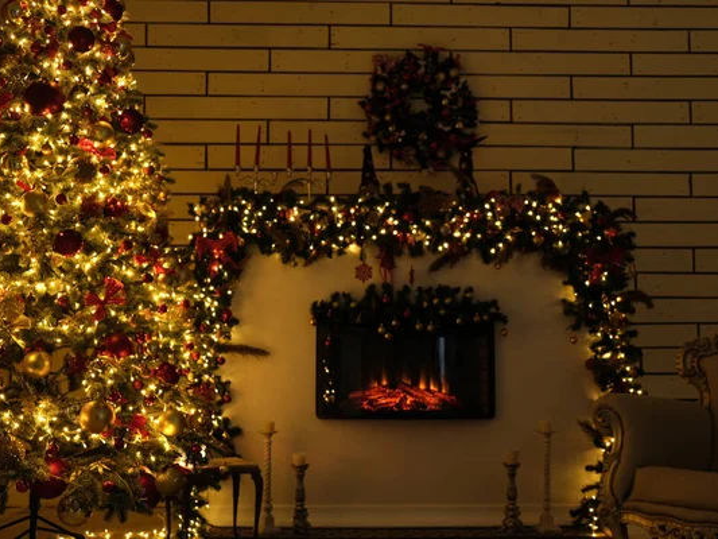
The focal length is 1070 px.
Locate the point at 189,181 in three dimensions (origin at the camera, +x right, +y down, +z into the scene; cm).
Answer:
(-116, -60, 732)

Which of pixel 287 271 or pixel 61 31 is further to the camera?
pixel 287 271

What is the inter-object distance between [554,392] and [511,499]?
0.74 m

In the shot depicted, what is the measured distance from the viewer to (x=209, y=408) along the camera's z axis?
606 centimetres

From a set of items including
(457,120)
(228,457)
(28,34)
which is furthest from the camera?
(457,120)

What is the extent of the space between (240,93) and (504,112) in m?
1.84

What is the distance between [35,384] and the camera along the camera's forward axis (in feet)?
15.9

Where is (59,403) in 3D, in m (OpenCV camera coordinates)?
(-1.35, 0.61, 4.83)

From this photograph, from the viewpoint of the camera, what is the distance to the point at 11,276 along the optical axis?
15.8 ft

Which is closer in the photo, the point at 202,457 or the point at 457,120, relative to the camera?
the point at 202,457

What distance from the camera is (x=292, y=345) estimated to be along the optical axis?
21.6 feet

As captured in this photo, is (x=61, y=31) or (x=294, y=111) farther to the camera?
(x=294, y=111)

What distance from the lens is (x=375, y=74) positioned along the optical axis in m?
7.38

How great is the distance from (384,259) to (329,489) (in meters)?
1.44

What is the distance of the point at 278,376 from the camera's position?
6.56 m

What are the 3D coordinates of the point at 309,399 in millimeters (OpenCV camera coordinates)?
(-306, 797, 6554)

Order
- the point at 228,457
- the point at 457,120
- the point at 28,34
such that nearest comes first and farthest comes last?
the point at 28,34
the point at 228,457
the point at 457,120

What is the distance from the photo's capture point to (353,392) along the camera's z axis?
6.50 meters

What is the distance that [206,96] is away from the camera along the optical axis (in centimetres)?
741

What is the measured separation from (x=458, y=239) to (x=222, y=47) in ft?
7.35

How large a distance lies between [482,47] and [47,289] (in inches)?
153

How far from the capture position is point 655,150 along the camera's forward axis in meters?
7.51

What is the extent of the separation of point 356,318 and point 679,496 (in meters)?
2.49
